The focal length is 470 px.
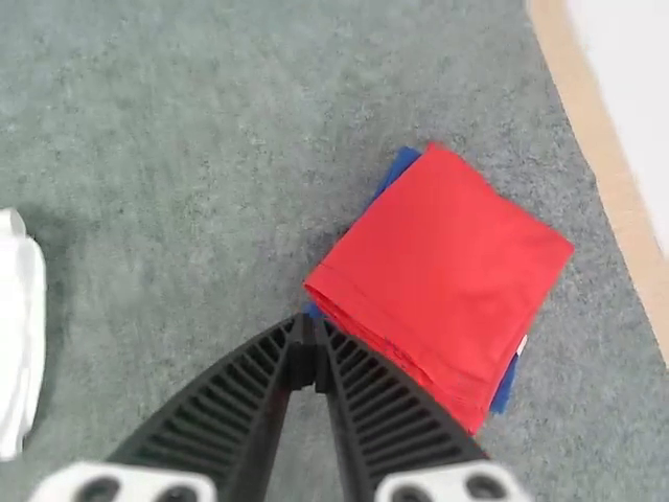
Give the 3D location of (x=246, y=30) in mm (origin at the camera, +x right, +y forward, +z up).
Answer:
(-81, 389, 182)

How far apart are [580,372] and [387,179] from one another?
22.4 centimetres

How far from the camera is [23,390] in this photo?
28.8 centimetres

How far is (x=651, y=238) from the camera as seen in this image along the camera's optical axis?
45.6cm

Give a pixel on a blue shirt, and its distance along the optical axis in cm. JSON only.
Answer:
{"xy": [402, 166], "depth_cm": 37.8}

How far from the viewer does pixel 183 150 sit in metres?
0.352

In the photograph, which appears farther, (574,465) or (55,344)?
(574,465)

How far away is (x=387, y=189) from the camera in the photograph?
0.349 m

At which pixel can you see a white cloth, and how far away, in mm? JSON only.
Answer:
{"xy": [16, 335], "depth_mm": 285}

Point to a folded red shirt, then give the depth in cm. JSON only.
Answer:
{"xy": [438, 277], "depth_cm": 33.3}

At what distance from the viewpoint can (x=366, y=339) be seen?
1.009 ft

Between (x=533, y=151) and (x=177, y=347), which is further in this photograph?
(x=533, y=151)

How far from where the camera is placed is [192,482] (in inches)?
2.84

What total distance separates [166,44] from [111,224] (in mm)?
151

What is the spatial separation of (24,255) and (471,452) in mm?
307

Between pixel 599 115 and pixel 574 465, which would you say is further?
pixel 599 115

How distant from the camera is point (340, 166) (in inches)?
14.95

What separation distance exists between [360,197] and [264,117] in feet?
0.322

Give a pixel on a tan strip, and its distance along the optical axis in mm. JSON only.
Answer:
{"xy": [601, 147], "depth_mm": 460}

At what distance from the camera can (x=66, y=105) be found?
0.339 metres

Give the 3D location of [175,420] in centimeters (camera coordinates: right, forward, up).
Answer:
(-3.2, 8.9, -3.2)
